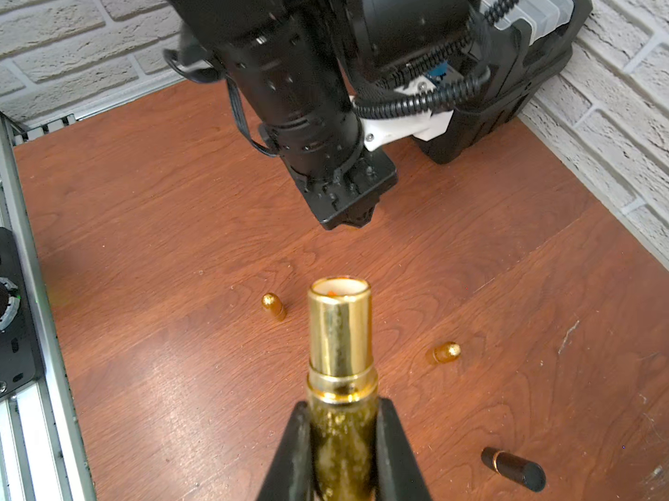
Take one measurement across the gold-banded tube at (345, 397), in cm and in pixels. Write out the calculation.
True span ≈ 1.6 cm
Opposite edges: (308, 397), (377, 397)
Span in pixels = 377 - 308 = 69 px
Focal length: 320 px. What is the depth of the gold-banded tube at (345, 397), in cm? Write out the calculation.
Depth = focal length · true span / span in pixels = 320 · 1.6 / 69 = 7.4 cm
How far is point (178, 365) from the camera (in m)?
0.36
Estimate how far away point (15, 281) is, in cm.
37.4
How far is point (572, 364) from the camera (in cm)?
37.4
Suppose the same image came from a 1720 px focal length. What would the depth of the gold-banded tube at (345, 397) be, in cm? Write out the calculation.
Depth = focal length · true span / span in pixels = 1720 · 1.6 / 69 = 39.9 cm
